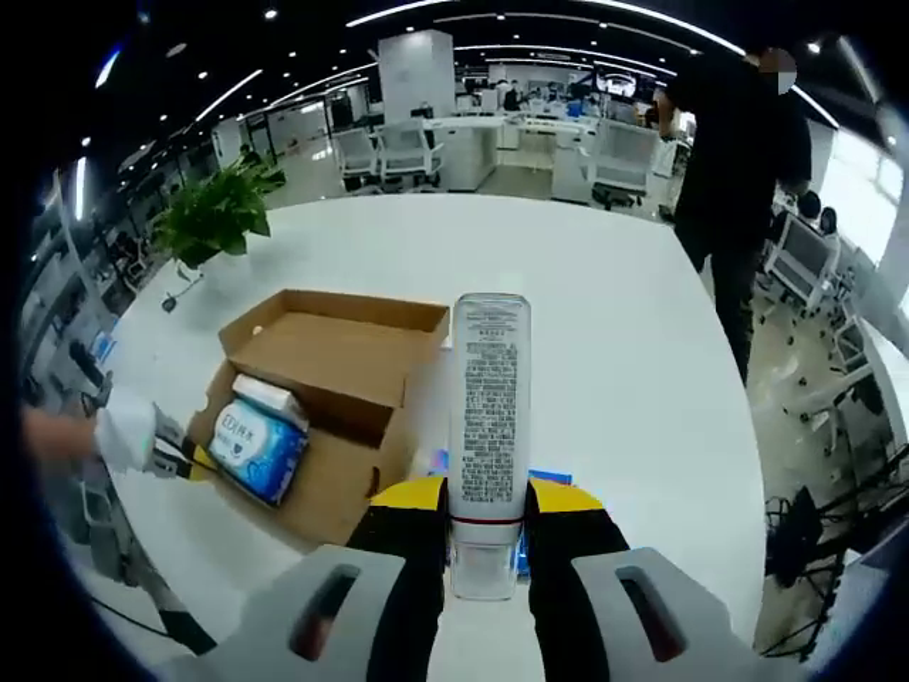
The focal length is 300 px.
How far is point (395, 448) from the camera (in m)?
0.269
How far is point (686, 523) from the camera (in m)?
0.244
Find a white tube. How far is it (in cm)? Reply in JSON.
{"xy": [490, 412], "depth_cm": 9.8}
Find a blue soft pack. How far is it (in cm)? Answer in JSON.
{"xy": [260, 448], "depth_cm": 26.4}
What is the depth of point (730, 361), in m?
0.396
